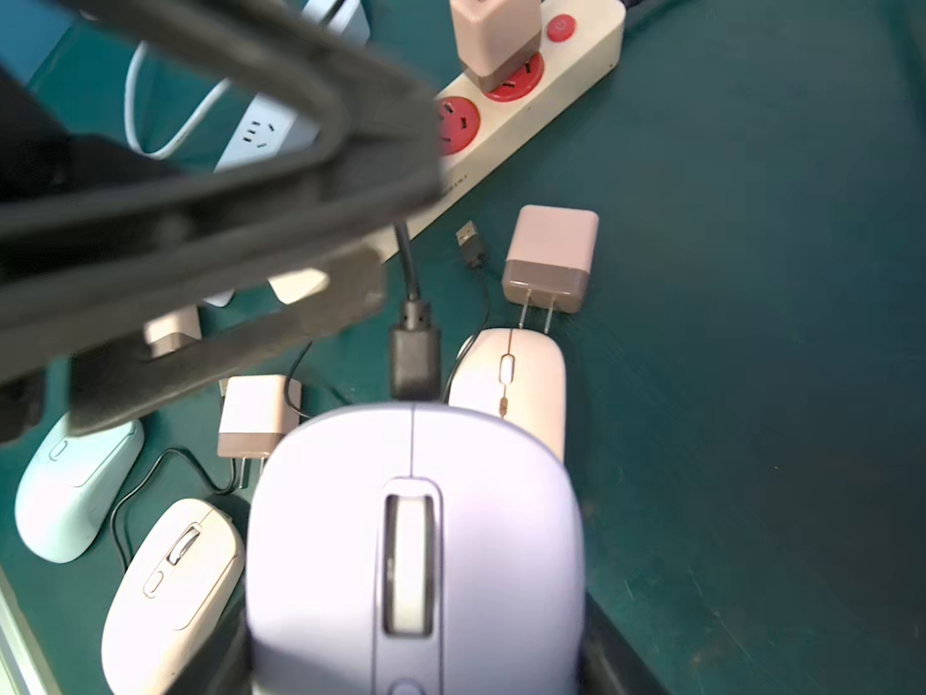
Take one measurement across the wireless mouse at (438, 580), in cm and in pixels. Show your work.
True span ~ 5.7 cm
Edge pixels: (246, 580), (583, 580)
Span in pixels = 583 - 246 = 337 px
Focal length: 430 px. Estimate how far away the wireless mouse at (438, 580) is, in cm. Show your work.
Depth = focal length * true span / span in pixels = 430 * 5.7 / 337 = 7.3 cm
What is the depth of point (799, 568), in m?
0.180
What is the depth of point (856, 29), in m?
0.226
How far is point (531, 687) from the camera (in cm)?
6.6
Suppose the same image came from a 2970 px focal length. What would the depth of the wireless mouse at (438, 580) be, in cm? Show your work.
Depth = focal length * true span / span in pixels = 2970 * 5.7 / 337 = 50.2 cm
